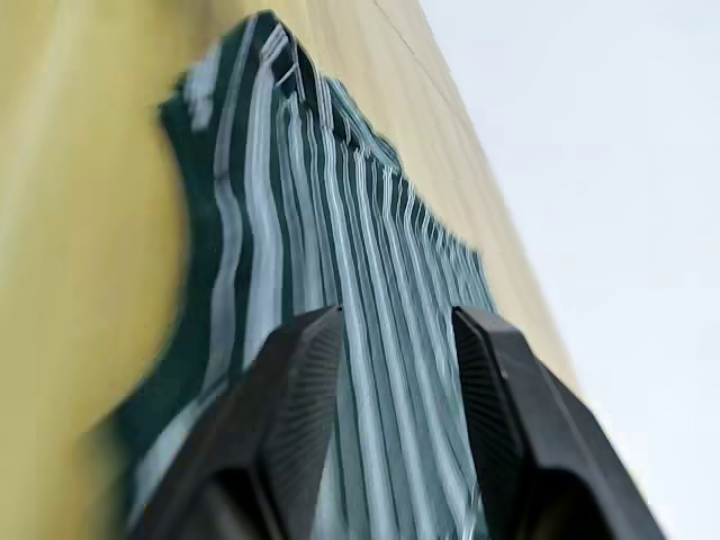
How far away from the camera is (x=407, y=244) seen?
31.6 cm

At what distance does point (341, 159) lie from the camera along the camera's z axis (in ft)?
0.890

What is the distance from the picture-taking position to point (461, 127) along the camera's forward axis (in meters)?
0.697

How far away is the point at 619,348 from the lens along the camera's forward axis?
62.1cm

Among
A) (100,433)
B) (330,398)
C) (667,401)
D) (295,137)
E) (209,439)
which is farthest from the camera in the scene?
(667,401)

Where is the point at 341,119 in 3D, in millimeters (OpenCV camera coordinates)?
(-17, -140, 284)

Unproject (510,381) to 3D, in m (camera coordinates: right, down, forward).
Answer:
(0.027, 0.017, 0.062)

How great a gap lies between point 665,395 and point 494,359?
2.349 feet

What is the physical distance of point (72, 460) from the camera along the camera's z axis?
4.19 inches

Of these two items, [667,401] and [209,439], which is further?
[667,401]

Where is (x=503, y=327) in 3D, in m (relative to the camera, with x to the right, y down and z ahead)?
(0.031, 0.009, 0.075)

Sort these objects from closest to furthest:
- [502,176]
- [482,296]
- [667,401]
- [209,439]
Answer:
[209,439]
[482,296]
[667,401]
[502,176]

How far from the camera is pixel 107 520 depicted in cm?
10.6

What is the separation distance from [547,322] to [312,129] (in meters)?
0.583

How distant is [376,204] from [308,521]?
256 mm

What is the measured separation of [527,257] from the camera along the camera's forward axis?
28.01 inches

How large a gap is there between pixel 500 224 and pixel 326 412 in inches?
25.72

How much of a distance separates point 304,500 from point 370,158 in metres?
0.293

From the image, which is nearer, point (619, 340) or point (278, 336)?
point (278, 336)

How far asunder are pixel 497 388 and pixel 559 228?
765mm

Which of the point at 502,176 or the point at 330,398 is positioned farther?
the point at 502,176

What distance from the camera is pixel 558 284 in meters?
0.700

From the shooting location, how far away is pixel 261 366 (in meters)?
0.066
